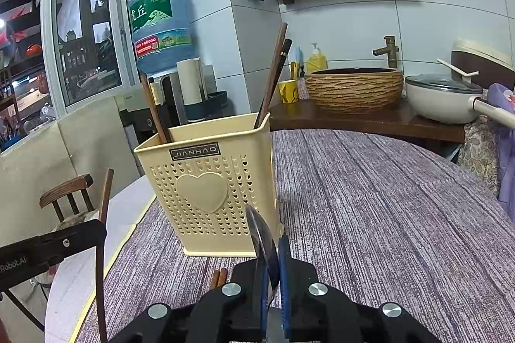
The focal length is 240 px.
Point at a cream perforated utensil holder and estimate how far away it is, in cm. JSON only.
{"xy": [207, 184], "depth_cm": 23.1}
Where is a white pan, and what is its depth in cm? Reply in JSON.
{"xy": [443, 95], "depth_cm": 51.2}
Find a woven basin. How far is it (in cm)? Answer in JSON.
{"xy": [354, 87], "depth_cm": 68.1}
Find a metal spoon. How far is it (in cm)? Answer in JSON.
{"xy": [261, 238], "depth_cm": 10.9}
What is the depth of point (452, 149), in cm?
58.1
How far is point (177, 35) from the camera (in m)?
0.756
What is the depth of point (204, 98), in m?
0.807
